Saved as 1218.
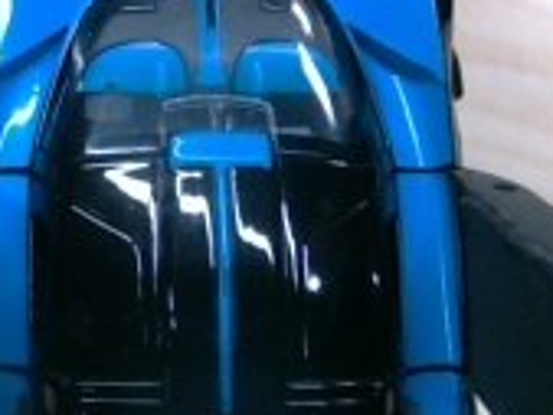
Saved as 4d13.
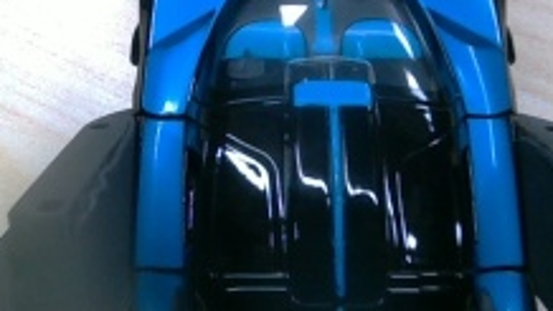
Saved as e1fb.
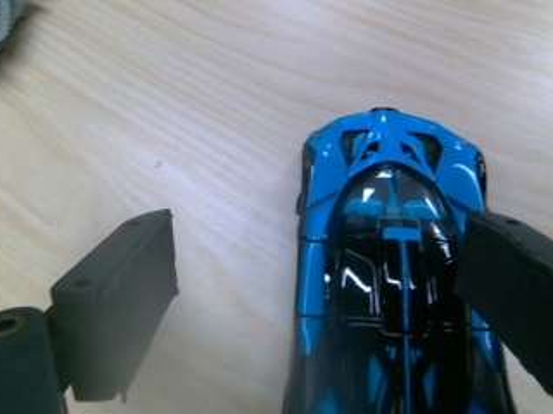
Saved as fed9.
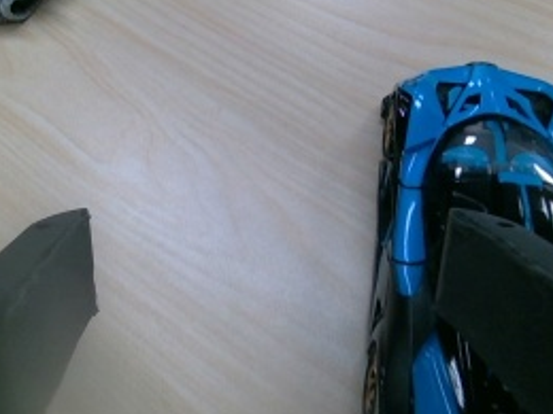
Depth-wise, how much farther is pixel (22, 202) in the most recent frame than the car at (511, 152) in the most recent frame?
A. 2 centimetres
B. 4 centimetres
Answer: A. 2 centimetres
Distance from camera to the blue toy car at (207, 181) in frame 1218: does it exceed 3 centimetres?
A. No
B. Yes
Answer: B. Yes
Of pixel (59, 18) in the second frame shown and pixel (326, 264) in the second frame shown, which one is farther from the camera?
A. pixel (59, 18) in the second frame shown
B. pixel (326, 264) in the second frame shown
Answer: A. pixel (59, 18) in the second frame shown
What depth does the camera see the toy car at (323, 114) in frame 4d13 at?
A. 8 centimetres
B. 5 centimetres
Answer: A. 8 centimetres
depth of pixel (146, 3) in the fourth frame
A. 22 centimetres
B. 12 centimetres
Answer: A. 22 centimetres
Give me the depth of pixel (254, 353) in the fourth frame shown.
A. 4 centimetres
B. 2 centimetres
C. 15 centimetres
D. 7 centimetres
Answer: C. 15 centimetres
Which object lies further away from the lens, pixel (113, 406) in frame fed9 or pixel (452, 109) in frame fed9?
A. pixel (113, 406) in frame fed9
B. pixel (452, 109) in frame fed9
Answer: B. pixel (452, 109) in frame fed9
